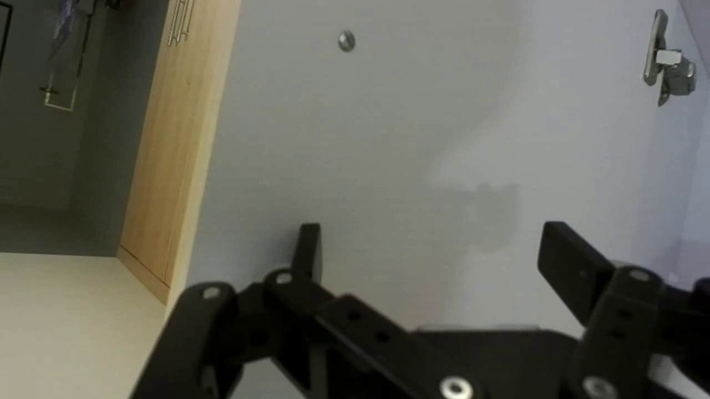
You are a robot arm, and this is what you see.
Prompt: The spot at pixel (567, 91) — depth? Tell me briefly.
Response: 27.3 centimeters.

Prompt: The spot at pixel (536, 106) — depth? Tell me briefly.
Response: 24.9 centimeters.

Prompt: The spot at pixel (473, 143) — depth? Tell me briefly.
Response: 21.2 centimeters.

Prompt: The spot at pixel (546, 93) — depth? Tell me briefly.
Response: 25.4 centimeters.

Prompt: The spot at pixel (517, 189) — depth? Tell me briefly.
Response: 24.5 centimeters.

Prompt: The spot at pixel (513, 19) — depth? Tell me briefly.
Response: 22.1 centimeters.

